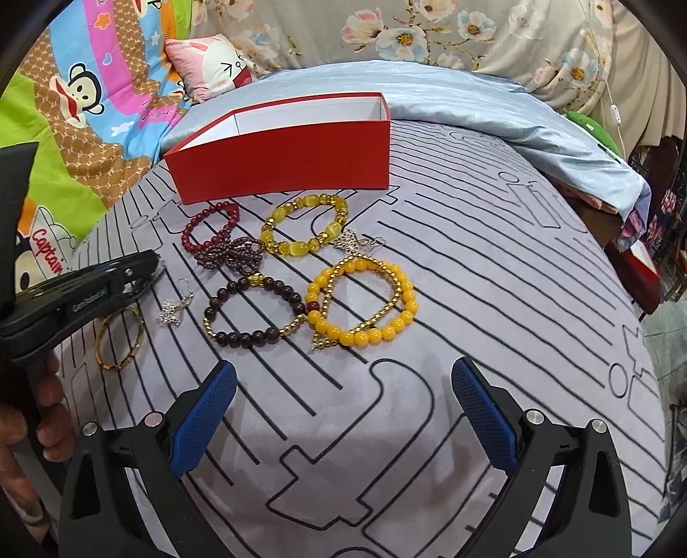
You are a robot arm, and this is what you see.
I need the actual distance from pixel <401, 456> to pixel <445, 77>, not the on-screen one. (Unit: inches) Number only. 43
What distance is pixel <253, 381> from the camera at (inches)? Number only. 5
From the camera's viewpoint, is pixel <401, 456> closer in than pixel <480, 138>? True or false? true
